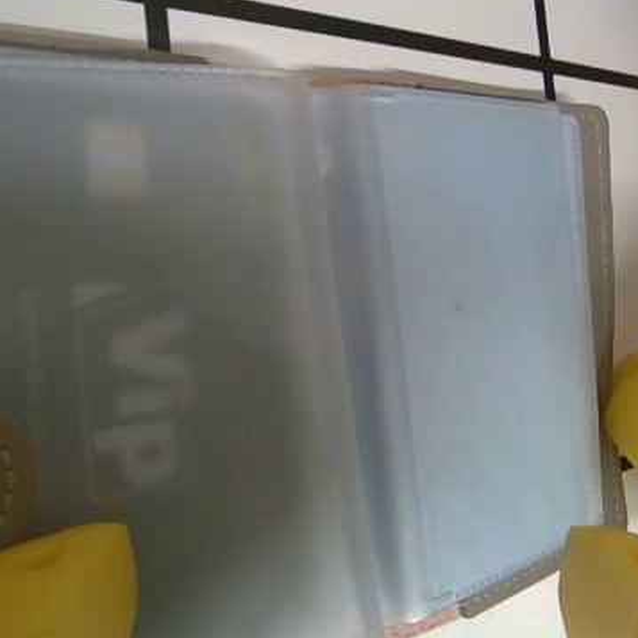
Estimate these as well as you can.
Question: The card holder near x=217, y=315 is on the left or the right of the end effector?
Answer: left

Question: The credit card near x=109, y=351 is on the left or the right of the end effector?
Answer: left

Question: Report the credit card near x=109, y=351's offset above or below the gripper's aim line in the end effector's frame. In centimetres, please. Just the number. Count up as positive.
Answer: 2.3

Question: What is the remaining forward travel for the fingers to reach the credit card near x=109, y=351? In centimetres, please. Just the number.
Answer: 1.5

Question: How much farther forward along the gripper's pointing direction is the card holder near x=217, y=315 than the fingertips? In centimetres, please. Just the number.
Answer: 2.6

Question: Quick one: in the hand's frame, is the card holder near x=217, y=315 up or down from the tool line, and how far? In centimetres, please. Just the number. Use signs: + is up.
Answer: 2.3

